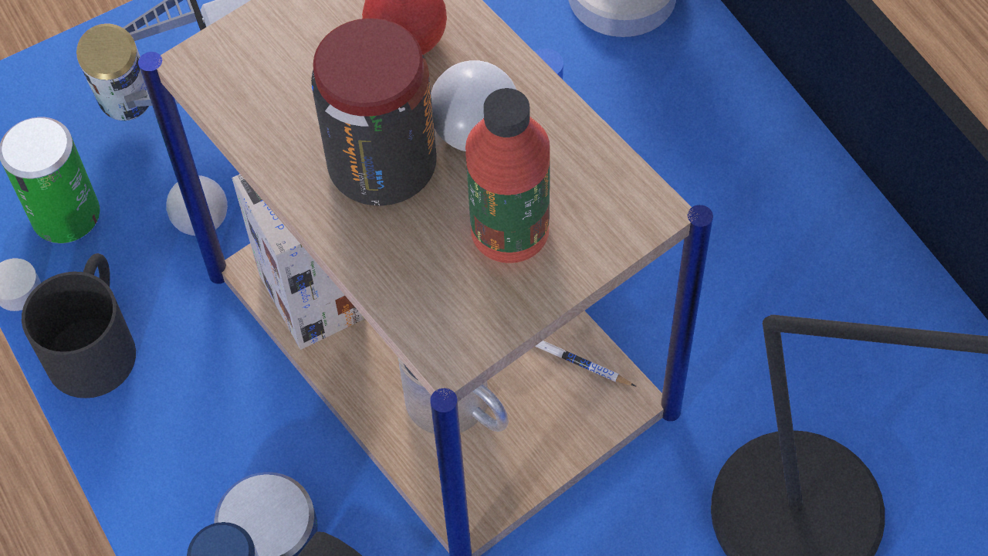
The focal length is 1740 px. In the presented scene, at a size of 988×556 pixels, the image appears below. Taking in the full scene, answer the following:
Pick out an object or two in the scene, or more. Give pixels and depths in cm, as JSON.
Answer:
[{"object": "mug", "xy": [76, 324], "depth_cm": 160.6}, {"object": "jar", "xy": [374, 111], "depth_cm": 117.0}]

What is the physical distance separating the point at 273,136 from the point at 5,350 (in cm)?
140.3

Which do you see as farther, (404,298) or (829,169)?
(829,169)

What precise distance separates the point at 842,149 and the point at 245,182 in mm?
592

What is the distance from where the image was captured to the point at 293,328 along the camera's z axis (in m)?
1.544

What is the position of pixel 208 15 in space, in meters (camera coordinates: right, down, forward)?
(-0.267, -0.245, 1.625)

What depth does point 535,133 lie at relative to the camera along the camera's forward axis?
3.778 ft

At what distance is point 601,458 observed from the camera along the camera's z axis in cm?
151.9

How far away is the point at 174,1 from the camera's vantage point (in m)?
1.645

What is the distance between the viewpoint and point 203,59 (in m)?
1.344

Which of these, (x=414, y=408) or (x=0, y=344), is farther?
(x=0, y=344)

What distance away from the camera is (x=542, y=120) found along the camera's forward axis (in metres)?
1.308

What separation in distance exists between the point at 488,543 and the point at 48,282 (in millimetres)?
450

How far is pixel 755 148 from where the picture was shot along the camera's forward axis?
66.52 inches

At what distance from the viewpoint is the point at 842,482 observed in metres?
1.497

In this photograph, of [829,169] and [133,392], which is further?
[829,169]

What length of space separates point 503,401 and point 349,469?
14.8 cm

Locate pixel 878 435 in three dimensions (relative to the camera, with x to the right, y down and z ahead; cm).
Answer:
(33.9, 13.9, 153.7)
